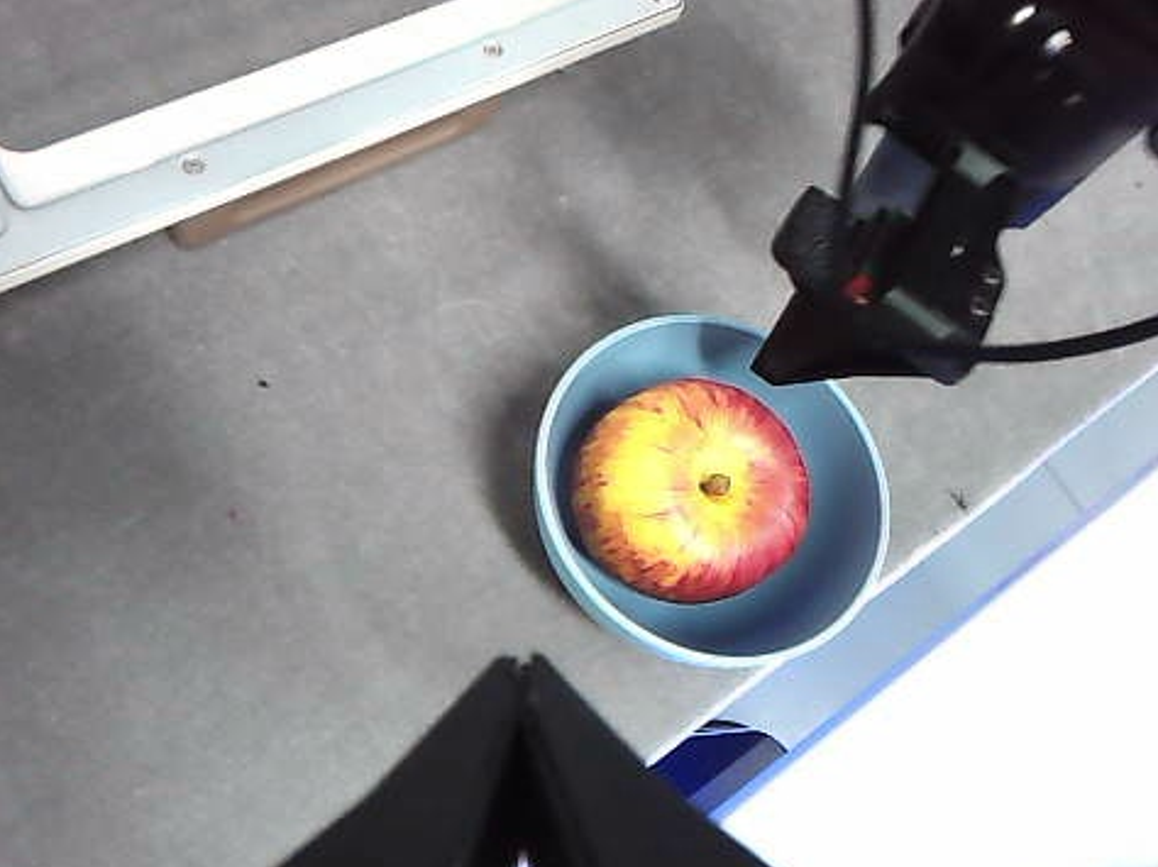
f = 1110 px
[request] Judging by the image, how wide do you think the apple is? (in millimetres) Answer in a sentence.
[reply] It measures about 77mm.
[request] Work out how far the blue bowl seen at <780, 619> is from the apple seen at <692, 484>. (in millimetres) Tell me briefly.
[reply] Somewhere around 59mm.
